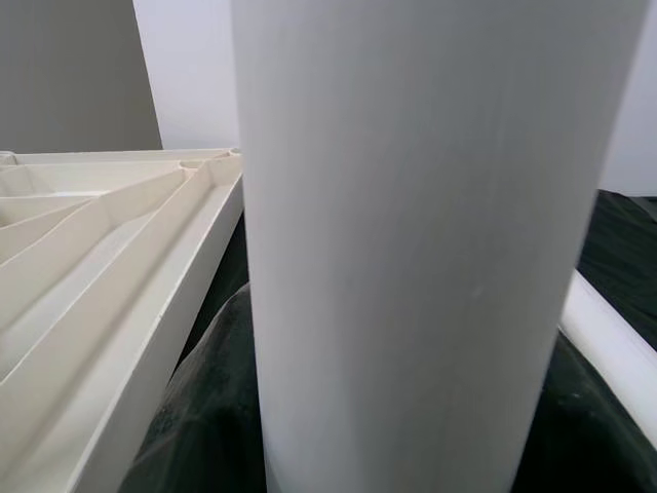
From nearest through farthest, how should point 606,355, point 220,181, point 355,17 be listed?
point 355,17 < point 606,355 < point 220,181

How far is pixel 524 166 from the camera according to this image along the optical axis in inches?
1.91

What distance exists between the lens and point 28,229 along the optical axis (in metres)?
0.27

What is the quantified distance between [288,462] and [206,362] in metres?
0.02

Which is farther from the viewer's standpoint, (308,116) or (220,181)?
(220,181)

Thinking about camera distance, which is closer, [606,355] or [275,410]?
[275,410]

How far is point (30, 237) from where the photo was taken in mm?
276

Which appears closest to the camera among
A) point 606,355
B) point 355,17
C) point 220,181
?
point 355,17

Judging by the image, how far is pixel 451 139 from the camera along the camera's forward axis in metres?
0.05

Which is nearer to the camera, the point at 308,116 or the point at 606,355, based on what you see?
the point at 308,116

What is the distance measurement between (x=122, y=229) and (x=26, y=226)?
0.245 feet

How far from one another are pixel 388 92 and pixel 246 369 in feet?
0.14

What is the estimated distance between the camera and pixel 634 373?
0.15m

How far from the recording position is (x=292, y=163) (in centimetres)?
5.1

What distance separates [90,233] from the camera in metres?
0.32

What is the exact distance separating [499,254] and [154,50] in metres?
0.60

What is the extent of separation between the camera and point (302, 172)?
0.05m

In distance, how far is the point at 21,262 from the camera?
0.811 feet

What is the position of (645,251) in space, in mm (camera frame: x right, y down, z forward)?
(228, 7, 299)

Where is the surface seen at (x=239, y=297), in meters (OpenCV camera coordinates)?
(-0.016, 0.010, 0.073)

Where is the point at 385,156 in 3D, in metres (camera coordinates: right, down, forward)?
(0.007, -0.010, 0.048)
